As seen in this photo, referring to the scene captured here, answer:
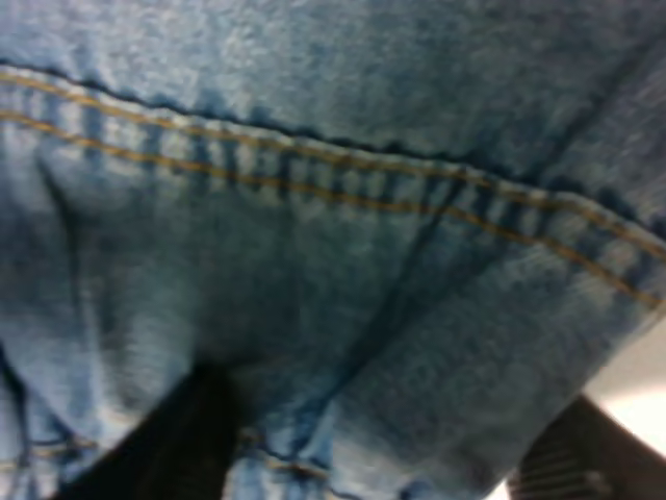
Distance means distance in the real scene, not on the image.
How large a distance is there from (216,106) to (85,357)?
5.3 centimetres

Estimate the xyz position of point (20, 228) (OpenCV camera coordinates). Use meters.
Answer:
(-0.054, -0.004, 0.109)

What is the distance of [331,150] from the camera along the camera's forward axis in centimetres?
9.8

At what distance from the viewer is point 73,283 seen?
0.369 feet

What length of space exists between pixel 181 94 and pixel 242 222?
22 millimetres

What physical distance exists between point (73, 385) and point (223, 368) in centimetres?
2.9

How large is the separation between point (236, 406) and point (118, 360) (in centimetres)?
2.3

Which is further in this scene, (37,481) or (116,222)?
(37,481)

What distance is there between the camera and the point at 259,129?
3.91 inches

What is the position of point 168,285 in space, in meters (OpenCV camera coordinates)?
(-0.029, 0.006, 0.110)

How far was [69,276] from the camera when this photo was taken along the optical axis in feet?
0.368

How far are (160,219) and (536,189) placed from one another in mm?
60

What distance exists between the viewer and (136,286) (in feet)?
0.365

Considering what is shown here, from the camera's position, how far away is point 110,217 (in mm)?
107

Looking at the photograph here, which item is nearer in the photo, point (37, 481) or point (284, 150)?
point (284, 150)

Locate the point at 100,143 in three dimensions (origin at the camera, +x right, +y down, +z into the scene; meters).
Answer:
(-0.038, -0.017, 0.103)

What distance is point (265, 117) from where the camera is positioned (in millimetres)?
98

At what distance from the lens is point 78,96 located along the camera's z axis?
10.2 cm

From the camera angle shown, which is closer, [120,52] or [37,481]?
[120,52]

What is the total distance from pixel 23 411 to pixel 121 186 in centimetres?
5.3

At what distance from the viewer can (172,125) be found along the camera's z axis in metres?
0.101
